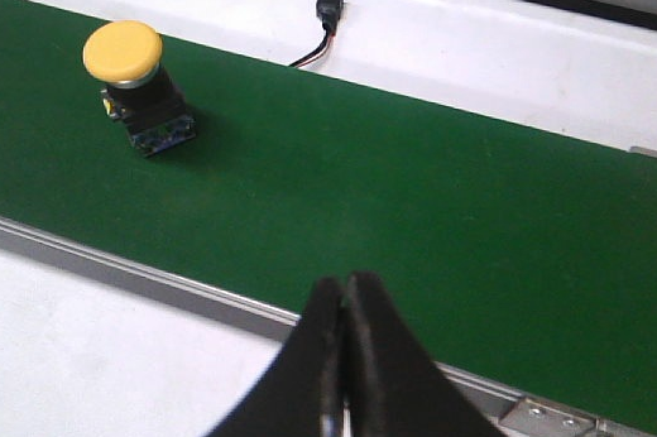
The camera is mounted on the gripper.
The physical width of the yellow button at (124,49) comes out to 3.7 centimeters.
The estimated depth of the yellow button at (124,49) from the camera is 30.2 centimeters.
